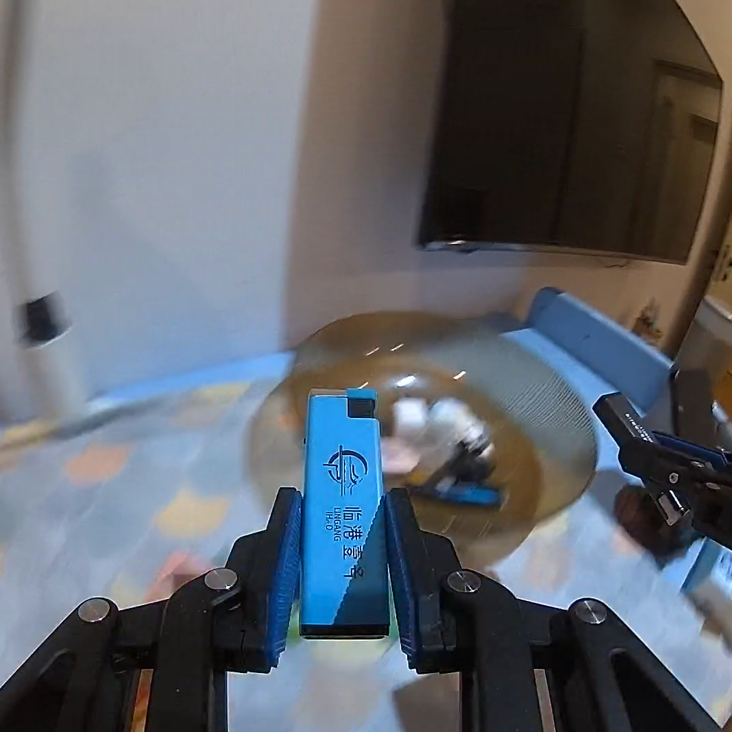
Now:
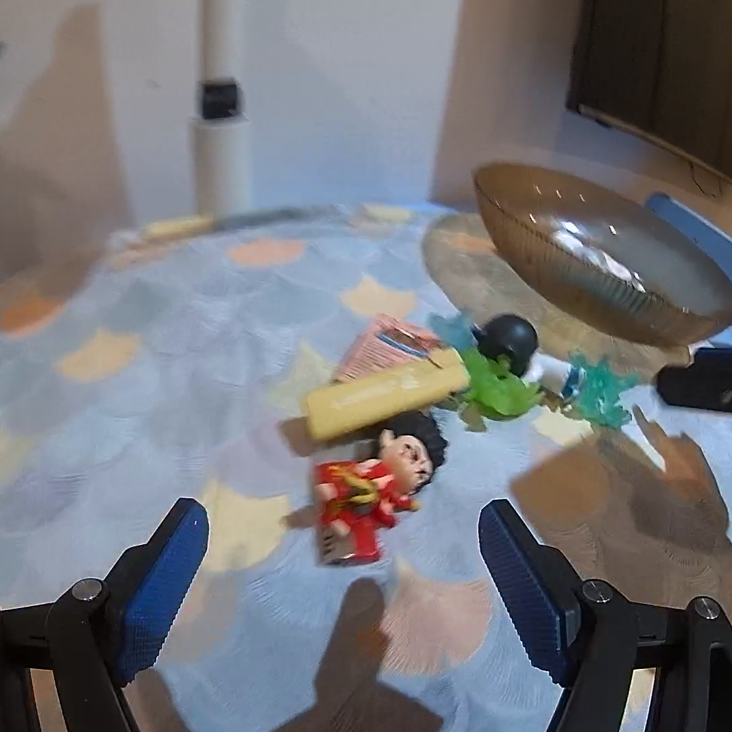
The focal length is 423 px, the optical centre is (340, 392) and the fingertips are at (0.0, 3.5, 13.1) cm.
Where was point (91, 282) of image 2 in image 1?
out of view
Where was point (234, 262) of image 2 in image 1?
[71, 476]
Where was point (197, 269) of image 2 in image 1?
[42, 482]
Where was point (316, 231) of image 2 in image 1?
[145, 430]
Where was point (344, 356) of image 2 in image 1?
[151, 585]
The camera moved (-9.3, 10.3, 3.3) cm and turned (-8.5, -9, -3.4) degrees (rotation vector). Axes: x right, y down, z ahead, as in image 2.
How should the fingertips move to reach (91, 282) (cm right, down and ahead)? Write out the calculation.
Same point in image 1: out of view, so can't triangulate
Estimated depth ≈ 27.2 cm
Right of the camera ≈ -18.8 cm
Down from the camera ≈ -8.4 cm
From the fingertips = (right, down, depth) − fingertips = (-18.8, -8.4, 27.2) − (0.0, 3.5, 13.1) = (-18.8, -11.9, 14.1) cm
Would the fingertips close on that exact spot? no
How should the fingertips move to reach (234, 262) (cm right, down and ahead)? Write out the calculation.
Same point in image 1: (71, 476)
Lens distortion: too large to triangulate
Estimated depth ≈ 28.0 cm
Right of the camera ≈ -7.4 cm
Down from the camera ≈ -9.1 cm
From the fingertips = (right, down, depth) − fingertips = (-7.4, -9.1, 28.0) − (0.0, 3.5, 13.1) = (-7.4, -12.6, 14.9) cm
Would the fingertips close on that exact spot? no
